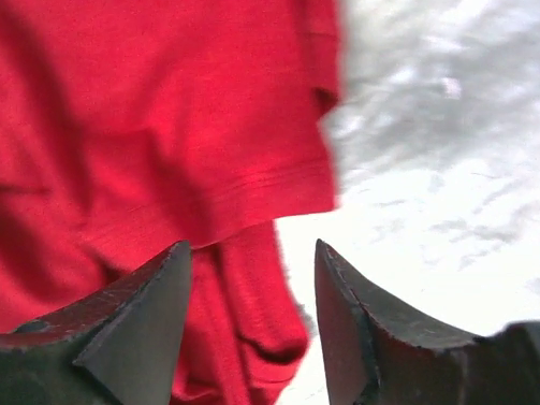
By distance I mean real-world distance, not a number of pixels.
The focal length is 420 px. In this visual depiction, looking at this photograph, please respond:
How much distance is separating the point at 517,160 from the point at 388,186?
56mm

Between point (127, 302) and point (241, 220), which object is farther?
point (241, 220)

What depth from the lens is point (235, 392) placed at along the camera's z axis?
23.2 cm

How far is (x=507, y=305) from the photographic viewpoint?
8.33 inches

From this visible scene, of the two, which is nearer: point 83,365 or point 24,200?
point 83,365

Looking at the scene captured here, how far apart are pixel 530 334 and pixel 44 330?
0.074 m

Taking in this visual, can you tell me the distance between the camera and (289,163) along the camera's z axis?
7.33 inches

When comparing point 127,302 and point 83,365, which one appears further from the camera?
point 127,302

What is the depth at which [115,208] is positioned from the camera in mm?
180

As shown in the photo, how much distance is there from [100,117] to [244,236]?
8.4 cm

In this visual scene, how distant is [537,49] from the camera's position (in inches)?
6.53

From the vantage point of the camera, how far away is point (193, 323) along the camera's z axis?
0.720 ft

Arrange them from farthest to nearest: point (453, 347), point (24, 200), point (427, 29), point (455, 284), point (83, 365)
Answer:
1. point (455, 284)
2. point (24, 200)
3. point (427, 29)
4. point (83, 365)
5. point (453, 347)

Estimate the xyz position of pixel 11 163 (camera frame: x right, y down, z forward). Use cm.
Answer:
(-11.3, -1.7, 18.1)

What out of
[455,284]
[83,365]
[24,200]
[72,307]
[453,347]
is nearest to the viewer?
[453,347]

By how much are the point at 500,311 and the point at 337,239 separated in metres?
0.092

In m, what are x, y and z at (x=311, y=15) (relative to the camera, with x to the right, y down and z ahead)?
(0.016, -0.070, 0.157)

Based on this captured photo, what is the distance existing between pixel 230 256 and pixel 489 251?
0.408 ft

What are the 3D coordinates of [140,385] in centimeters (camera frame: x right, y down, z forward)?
(-2.8, 4.0, 9.1)

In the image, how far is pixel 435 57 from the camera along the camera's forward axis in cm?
17.1

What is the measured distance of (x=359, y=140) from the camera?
0.188m

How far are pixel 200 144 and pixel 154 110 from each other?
0.024 meters

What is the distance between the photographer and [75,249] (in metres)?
0.189
